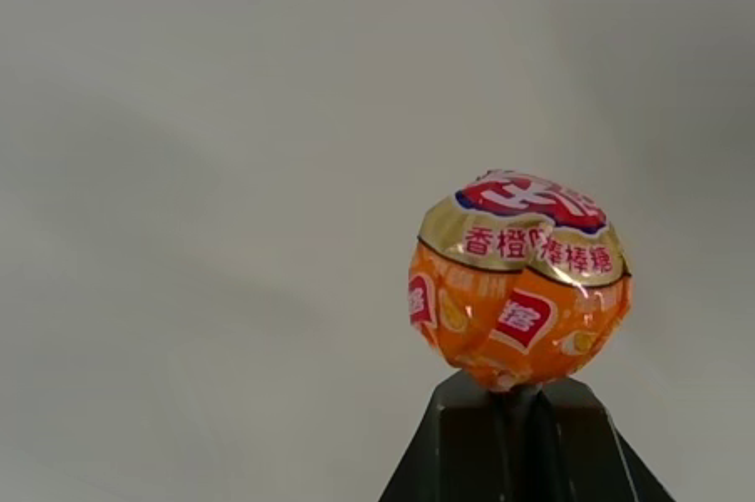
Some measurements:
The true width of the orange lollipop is 2.7 centimeters.
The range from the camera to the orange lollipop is 7.7 centimeters.
